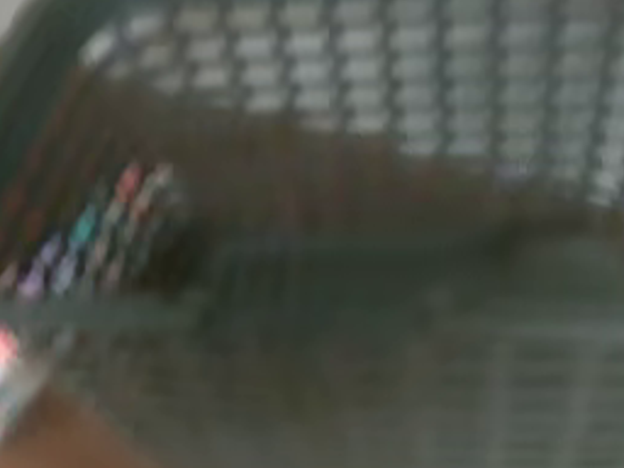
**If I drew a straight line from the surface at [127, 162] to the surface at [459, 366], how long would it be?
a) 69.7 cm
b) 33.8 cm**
b

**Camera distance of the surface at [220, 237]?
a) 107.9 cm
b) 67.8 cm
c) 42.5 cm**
b

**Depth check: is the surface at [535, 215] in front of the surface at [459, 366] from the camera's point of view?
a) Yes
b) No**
b

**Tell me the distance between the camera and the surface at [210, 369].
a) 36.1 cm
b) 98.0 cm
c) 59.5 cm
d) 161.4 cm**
a

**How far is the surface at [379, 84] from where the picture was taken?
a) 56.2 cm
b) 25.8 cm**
a

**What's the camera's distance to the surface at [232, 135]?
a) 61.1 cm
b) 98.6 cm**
a

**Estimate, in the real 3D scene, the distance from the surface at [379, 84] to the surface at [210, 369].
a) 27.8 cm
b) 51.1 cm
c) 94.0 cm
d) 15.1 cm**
a

